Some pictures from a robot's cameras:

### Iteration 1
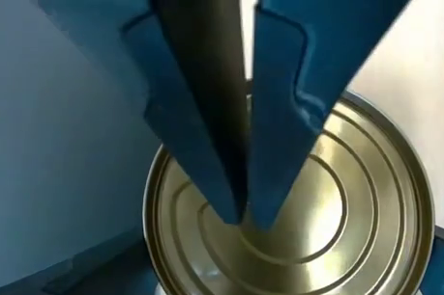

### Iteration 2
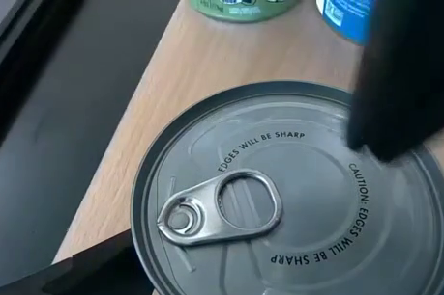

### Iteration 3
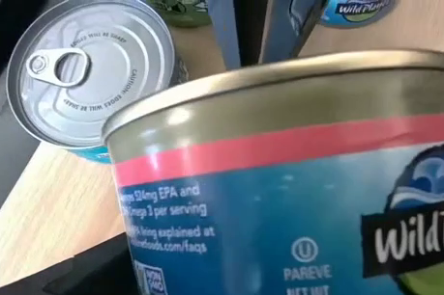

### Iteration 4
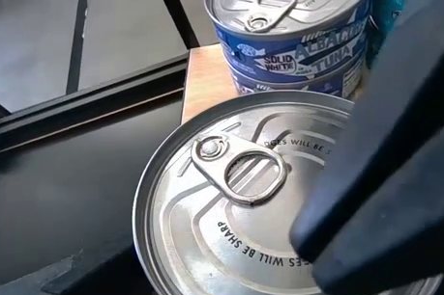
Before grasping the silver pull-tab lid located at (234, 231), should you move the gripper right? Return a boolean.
False
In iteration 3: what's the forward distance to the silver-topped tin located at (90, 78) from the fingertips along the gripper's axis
Roughly 6.4 cm.
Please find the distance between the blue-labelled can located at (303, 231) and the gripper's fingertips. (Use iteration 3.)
It measures 5.8 cm.
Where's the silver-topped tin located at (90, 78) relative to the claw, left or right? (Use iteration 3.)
Left, as far as I can tell.
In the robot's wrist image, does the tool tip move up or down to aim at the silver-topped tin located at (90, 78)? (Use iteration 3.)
Camera frame says up.
